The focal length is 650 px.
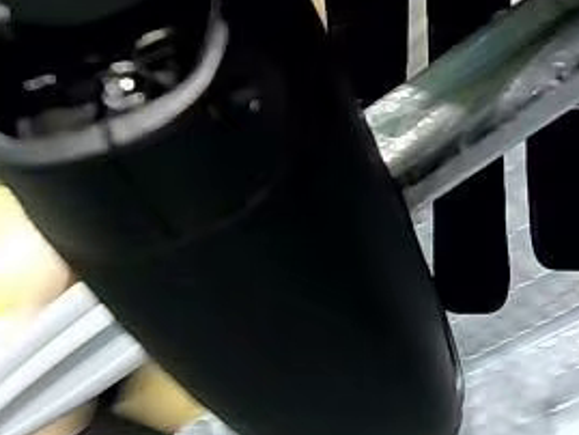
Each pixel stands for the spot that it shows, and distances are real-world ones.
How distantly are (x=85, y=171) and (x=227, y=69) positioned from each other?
0.047 ft

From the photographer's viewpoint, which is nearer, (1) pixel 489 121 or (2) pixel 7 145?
(2) pixel 7 145

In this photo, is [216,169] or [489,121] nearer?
[216,169]

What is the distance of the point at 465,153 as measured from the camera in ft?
0.28

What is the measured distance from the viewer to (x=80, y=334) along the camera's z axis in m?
0.14

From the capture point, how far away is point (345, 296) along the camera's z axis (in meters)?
0.07

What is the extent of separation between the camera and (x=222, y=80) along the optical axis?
5.5 centimetres

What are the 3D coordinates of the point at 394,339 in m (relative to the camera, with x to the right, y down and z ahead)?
(0.012, 0.014, 0.075)

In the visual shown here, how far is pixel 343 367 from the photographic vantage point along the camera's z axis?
75mm

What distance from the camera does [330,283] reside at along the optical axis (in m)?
0.07

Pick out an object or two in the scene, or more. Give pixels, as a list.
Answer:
- handle (483, 82)

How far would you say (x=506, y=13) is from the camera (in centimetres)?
8.3

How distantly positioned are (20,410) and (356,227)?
127 mm

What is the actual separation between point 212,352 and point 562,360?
1.143 feet

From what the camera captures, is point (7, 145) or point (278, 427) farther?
point (278, 427)

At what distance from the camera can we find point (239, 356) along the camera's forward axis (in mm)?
73

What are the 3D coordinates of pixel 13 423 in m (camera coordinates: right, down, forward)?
(-0.063, 0.048, 0.170)
